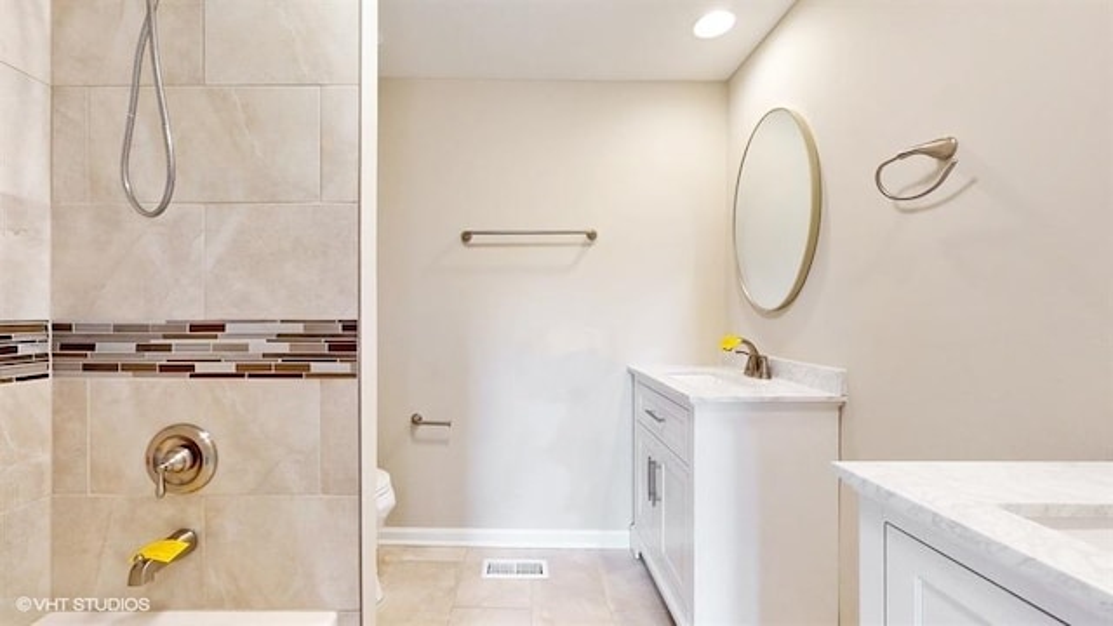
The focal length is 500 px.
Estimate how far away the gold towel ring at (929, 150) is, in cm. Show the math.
Edges: (874, 183), (958, 150)
Actual size: about 21.9 cm
Size in pixels = sqrt((958 - 874)^2 + (183 - 150)^2) = 90 px
Distance from the camera = focal length * actual size / size in pixels = 500 * 21.9 / 90 = 121.7 cm
